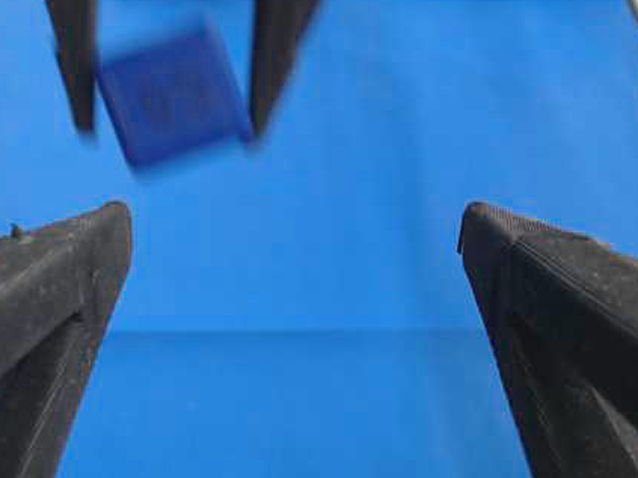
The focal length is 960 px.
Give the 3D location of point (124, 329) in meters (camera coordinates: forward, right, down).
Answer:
(0.458, -0.093, 0.043)

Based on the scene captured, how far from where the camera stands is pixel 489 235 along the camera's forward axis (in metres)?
0.147

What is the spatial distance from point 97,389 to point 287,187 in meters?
0.153

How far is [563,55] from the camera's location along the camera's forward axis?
0.611 m

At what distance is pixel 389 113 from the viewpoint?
56.3cm

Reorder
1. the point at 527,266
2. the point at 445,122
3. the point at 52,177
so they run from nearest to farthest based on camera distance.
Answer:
the point at 527,266
the point at 52,177
the point at 445,122

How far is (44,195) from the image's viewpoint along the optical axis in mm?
501

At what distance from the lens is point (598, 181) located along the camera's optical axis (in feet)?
1.790

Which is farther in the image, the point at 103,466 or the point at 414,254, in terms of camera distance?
the point at 414,254

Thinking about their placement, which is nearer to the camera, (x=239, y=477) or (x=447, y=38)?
(x=239, y=477)

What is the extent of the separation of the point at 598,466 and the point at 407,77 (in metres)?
0.474

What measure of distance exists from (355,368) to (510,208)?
0.135 meters

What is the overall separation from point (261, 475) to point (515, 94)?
0.289m

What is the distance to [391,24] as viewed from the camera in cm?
61.3

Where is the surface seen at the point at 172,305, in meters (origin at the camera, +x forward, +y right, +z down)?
(0.469, -0.071, 0.032)

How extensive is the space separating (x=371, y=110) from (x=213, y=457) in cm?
23.4

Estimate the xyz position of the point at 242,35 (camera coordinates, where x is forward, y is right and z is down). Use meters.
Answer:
(0.590, -0.048, -0.127)

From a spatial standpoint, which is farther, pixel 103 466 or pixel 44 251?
pixel 103 466

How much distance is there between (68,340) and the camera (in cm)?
14.2

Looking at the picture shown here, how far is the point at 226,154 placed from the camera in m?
0.533

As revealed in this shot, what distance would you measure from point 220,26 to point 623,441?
0.502 meters

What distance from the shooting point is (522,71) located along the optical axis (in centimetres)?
59.8

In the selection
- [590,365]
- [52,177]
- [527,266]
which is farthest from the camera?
[52,177]
